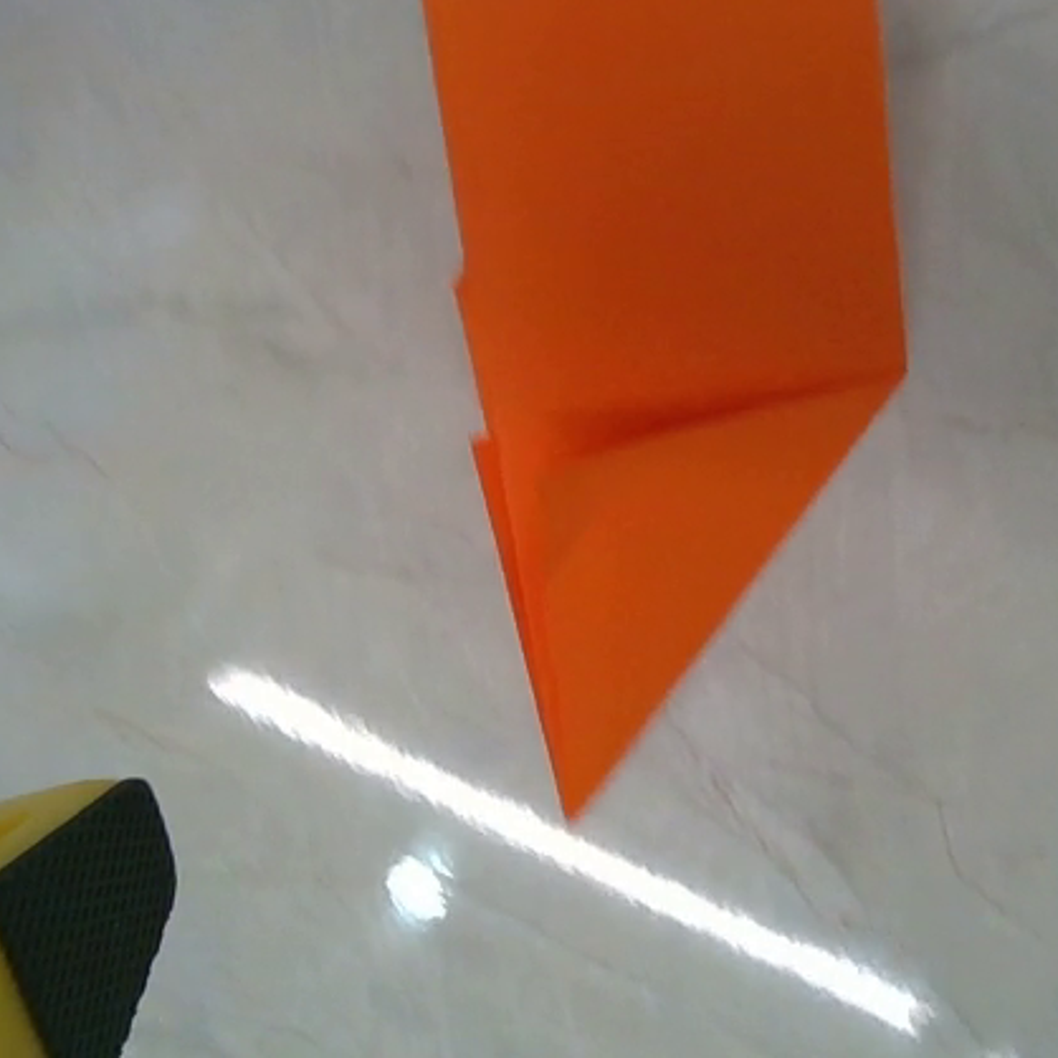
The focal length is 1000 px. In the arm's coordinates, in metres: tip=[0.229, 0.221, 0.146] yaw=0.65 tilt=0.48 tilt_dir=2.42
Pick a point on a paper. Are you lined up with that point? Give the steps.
Paper: pixel (664, 102)
Where the gripper would land: (708, 611)
Offset right in the picture ≈ -0.007 m
Offset up in the picture ≈ 0.112 m
Picture right, in the arm's axes = (cos(yaw), sin(yaw)) = (cos(0.65), sin(0.65)) = (0.796, 0.605)
Picture up, in the arm's axes = (-sin(yaw), cos(yaw)) = (-0.605, 0.796)
Move = offset right · picture right + offset up · picture up = -0.007 · (0.796, 0.605) + 0.112 · (-0.605, 0.796) = (-0.073, 0.085) m
Target = tip + move = (0.229, 0.221) + (-0.073, 0.085) = (0.156, 0.306) m
Distance to move = √((-0.073)² + 0.085²) = 0.112 m
Lined up (within 0.02 m)? 0.112 ≥ 0.02, so no
